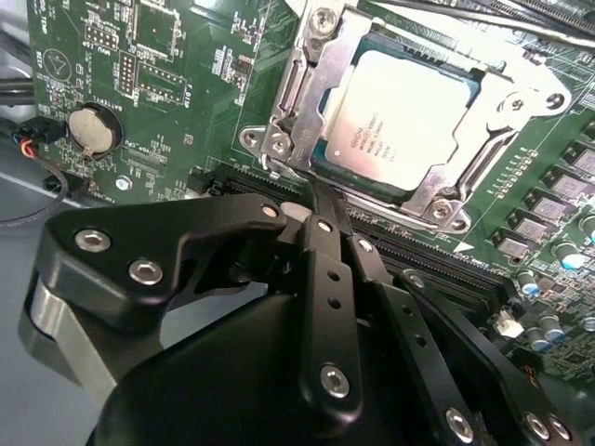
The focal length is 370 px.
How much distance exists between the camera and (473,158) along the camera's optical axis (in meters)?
0.135

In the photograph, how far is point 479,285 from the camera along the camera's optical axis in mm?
171

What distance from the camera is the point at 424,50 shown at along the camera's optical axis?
0.119m

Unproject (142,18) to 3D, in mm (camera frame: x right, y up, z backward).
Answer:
(-57, 75, -135)

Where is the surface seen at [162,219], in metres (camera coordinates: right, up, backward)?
(-0.031, 0.000, -0.085)

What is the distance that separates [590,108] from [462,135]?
0.043 meters

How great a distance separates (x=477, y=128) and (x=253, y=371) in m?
0.111

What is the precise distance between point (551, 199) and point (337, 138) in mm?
84

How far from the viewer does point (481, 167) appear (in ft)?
0.449

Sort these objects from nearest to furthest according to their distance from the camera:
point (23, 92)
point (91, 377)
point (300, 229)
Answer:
point (91, 377) < point (300, 229) < point (23, 92)

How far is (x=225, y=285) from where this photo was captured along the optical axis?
0.349 feet

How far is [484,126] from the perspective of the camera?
0.416ft

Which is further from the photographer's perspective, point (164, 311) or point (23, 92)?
point (23, 92)

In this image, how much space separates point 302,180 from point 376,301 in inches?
2.88

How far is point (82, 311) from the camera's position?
68 mm

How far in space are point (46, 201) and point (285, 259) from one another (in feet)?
0.451

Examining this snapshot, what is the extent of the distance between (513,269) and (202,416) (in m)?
0.158

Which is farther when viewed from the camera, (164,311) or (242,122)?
(242,122)

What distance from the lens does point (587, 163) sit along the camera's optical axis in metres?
0.127

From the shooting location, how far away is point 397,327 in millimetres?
85

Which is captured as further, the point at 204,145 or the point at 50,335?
the point at 204,145

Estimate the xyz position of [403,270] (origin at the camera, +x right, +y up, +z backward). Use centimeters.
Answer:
(3.6, -1.7, -12.2)

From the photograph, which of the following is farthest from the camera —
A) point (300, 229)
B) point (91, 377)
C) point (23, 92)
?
point (23, 92)
